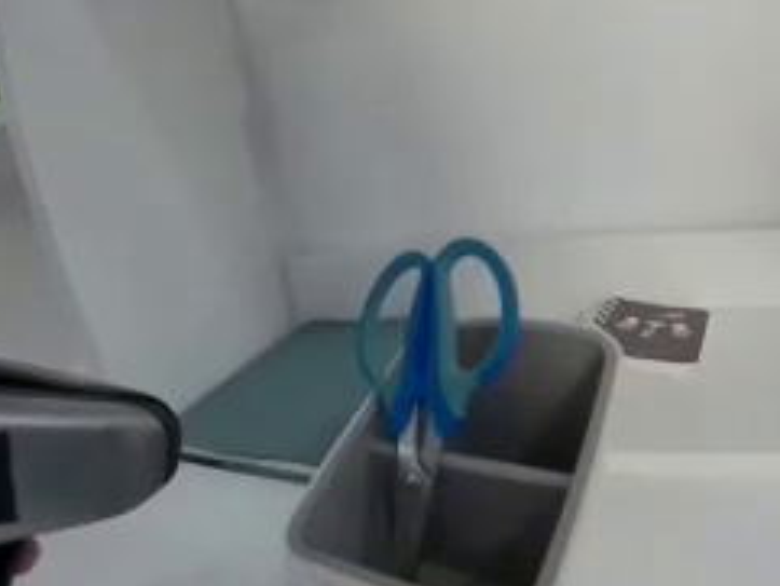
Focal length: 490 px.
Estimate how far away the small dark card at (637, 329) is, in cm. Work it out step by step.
Actual size ≈ 7.7 cm
Edges: (596, 324), (702, 338)
Apparent size = √((702 - 596)² + (338 - 324)²) = 107 px
Depth = focal length · actual size / apparent size = 490 · 7.7 / 107 = 35.3 cm
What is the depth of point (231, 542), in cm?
24.5
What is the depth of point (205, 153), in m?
0.382
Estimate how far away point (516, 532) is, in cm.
16.8
